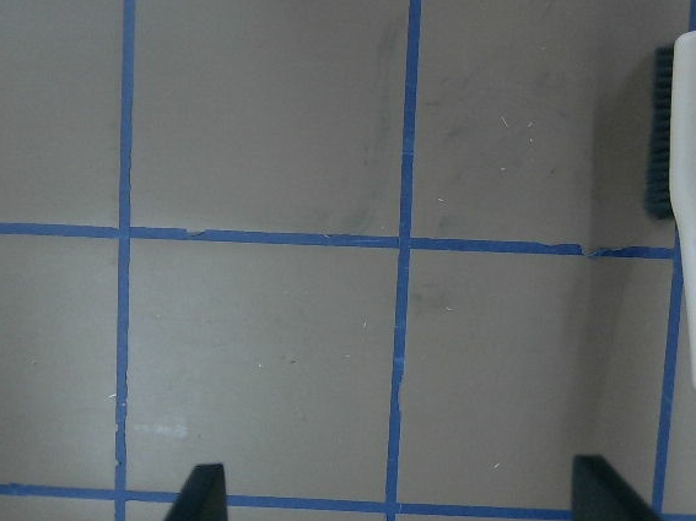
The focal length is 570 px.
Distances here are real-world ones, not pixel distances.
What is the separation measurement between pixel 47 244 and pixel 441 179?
1.135 ft

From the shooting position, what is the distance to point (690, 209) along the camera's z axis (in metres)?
0.432

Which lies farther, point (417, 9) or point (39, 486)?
point (39, 486)

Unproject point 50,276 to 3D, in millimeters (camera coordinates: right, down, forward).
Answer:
(-260, 14, 500)

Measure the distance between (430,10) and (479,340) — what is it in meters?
0.281

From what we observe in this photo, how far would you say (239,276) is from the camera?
1.625ft

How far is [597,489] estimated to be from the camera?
129 mm

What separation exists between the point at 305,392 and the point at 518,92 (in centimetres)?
31.6

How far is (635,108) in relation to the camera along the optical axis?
0.476m

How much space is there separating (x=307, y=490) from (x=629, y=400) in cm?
29.5

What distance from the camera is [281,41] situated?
1.573ft

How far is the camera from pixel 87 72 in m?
0.485

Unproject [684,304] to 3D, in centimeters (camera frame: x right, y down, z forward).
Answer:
(29.0, 3.8, 48.7)

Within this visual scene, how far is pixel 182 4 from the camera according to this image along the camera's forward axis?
479 millimetres

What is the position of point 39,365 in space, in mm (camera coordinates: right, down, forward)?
(-274, 94, 506)

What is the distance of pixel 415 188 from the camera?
48.6 cm

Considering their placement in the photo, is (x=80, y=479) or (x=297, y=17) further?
(x=80, y=479)

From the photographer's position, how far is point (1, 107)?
489 millimetres

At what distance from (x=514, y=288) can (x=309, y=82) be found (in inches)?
9.74

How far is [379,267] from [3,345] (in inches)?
13.43
